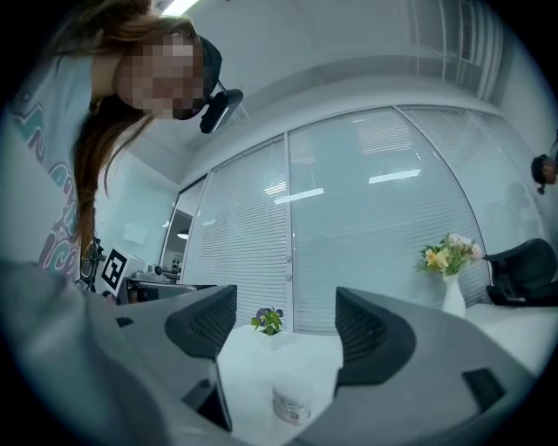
Can you tell how far the small potted plant at 268,320 is from the camera? Round it. Write numbers in words.

Forty centimetres.

Can you tell how far the spot at 303,111 is from the camera? Round it. Write numbers in words.

One hundred nineteen centimetres.

Can you tell how far the spot at 314,319 is from the camera? Round it. Write numbers in words.

Fifty-three centimetres.

